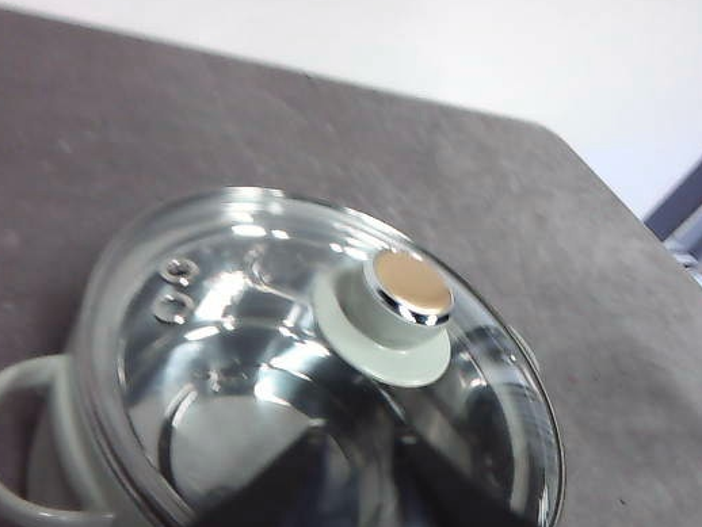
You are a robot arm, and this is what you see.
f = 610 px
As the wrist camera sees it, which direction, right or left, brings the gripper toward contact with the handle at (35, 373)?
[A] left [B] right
[A] left
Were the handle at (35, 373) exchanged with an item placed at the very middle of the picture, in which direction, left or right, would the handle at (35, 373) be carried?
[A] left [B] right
[B] right
